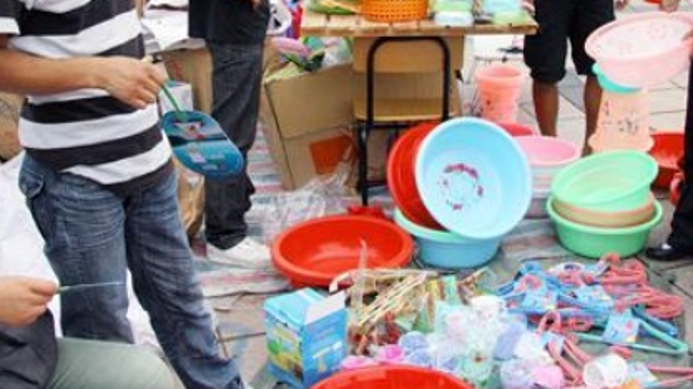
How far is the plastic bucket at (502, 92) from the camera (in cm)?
522.7
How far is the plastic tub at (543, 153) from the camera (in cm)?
450.8
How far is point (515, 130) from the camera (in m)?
4.719
